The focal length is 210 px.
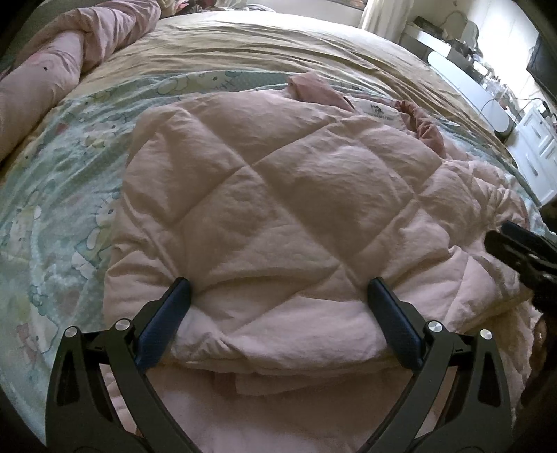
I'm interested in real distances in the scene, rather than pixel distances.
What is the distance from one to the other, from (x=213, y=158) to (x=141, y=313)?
0.087 m

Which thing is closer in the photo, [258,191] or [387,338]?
[387,338]

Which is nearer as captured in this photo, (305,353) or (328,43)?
(305,353)

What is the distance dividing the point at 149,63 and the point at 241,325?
0.555 m

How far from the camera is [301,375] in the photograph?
88mm

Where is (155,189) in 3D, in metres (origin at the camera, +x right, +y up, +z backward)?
(-0.072, 0.019, -0.110)

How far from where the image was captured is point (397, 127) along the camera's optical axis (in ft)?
0.787

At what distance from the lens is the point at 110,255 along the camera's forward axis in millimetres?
140

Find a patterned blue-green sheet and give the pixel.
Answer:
[52, 209]

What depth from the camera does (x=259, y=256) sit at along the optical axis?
0.100 meters

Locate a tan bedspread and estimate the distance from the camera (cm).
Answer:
(278,45), 40.8 cm

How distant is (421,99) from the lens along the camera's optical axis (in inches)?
13.89

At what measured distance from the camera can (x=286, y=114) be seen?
0.128 metres

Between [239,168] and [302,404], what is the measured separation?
0.137m

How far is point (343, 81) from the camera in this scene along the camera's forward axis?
33.4cm

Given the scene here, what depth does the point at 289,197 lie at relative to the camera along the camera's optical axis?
110 millimetres

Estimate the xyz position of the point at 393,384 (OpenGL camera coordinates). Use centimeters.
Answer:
(7.2, -10.1, -9.0)

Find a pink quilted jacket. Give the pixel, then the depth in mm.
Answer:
(278,181), 111 mm

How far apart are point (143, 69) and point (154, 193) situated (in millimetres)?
439

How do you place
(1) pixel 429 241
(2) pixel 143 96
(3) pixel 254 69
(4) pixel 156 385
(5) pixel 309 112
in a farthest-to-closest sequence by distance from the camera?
(3) pixel 254 69 > (2) pixel 143 96 > (5) pixel 309 112 > (1) pixel 429 241 > (4) pixel 156 385
